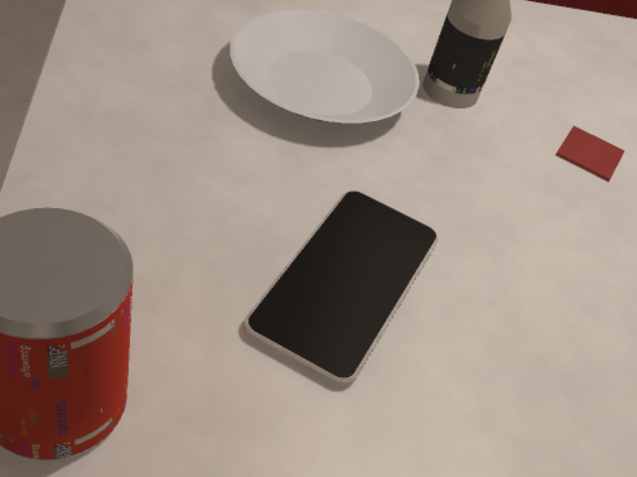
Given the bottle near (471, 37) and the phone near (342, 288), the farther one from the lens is the bottle.
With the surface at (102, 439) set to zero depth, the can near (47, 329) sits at -8 centimeters.
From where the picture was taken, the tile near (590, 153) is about 67 centimeters away.
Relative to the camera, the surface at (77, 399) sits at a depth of 36 centimeters.
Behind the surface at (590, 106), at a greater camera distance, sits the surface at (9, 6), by 108 centimeters.
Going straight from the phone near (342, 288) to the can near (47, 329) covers 22 centimeters.
